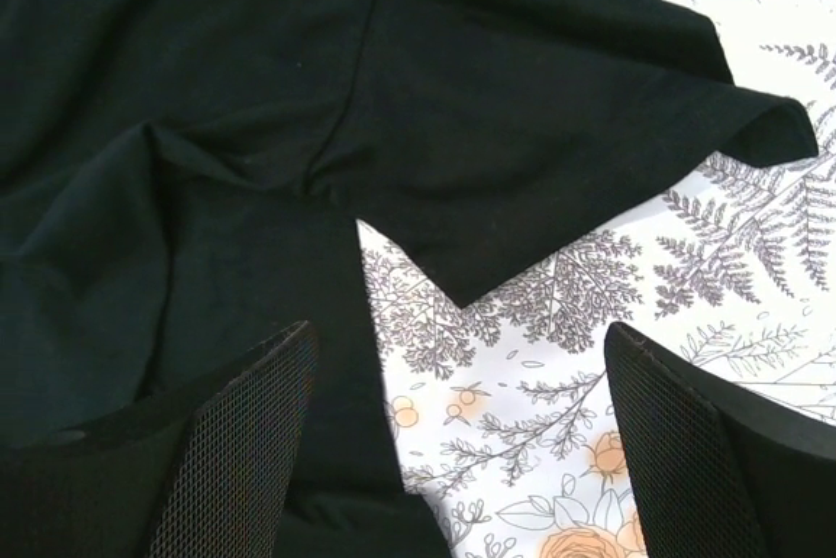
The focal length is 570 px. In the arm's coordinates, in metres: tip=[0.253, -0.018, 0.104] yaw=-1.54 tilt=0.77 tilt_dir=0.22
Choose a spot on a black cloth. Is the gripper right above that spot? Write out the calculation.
Black cloth: pixel (233, 83)
Going straight down, the gripper lands at: (500, 282)
Gap right in the picture ≈ -0.115 m
Gap up in the picture ≈ 0.084 m
Picture right, in the arm's axes = (cos(yaw), sin(yaw)) = (cos(-1.54), sin(-1.54)) = (0.031, -1.000)
Picture up, in the arm's axes = (-sin(yaw), cos(yaw)) = (1.000, 0.031)
Move = gap right * picture right + gap up * picture up = -0.115 * (0.031, -1.000) + 0.084 * (1.000, 0.031) = (0.080, 0.118) m
Goal = tip + move = (0.253, -0.018) + (0.080, 0.118) = (0.333, 0.100) m
Distance to move = sqrt(0.080^2 + 0.118^2) = 0.143 m
Lined up (within 0.02 m)? 0.143 >= 0.02, so no
